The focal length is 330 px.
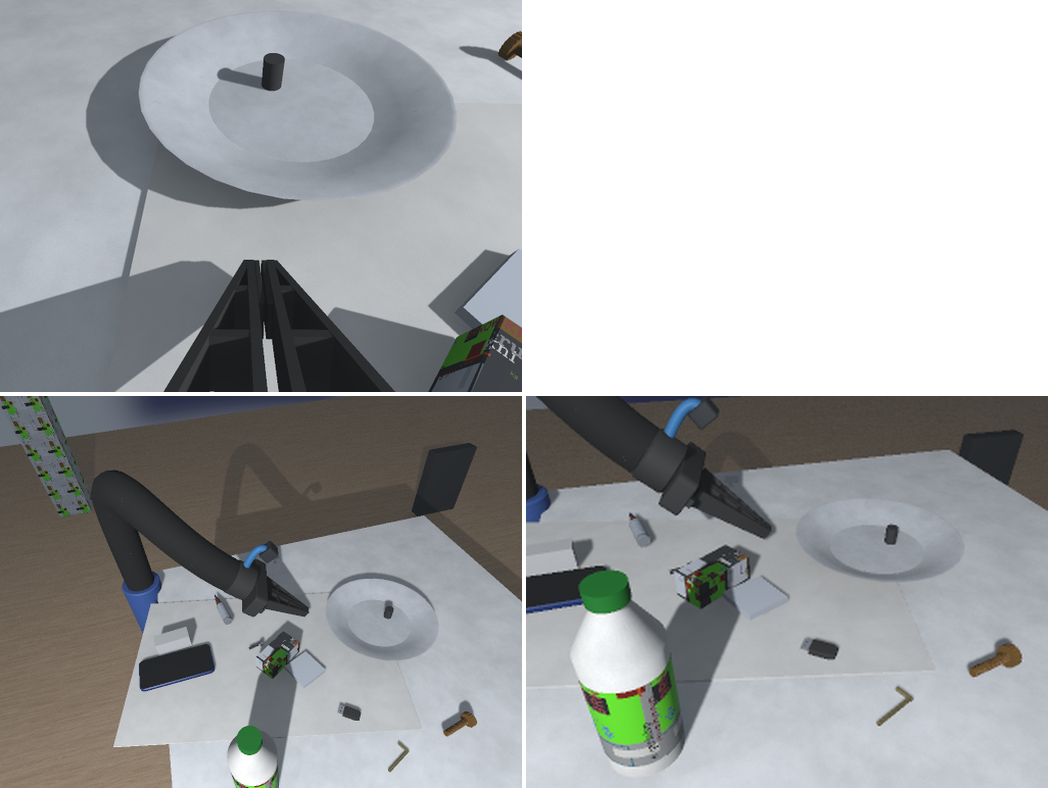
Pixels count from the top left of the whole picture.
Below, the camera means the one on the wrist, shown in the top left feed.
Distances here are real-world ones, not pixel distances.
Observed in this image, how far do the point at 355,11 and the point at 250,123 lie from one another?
243mm

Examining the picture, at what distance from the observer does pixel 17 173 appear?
205 mm

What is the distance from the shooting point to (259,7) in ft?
1.228

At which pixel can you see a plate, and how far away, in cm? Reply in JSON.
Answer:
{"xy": [319, 115], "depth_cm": 25.1}

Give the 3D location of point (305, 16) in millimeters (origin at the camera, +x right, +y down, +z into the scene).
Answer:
(41, -167, 307)

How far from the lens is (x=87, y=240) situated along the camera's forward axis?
0.588 ft

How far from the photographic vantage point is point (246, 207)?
0.648 feet

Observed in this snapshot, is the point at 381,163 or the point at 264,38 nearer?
the point at 381,163

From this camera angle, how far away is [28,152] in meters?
0.217

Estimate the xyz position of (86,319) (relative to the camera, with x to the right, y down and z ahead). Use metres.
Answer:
(-0.085, 0.060, 0.154)

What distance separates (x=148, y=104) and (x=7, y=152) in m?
0.104

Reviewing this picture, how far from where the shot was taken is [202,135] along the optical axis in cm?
22.0

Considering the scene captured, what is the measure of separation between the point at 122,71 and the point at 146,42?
0.052 metres

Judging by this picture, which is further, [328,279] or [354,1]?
[354,1]

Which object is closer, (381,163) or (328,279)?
(328,279)

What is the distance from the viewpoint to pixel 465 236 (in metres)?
0.196

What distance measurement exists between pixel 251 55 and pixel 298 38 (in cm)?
4.8

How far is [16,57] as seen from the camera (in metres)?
0.285

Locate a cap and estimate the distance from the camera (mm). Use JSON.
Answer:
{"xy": [272, 71], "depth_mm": 251}
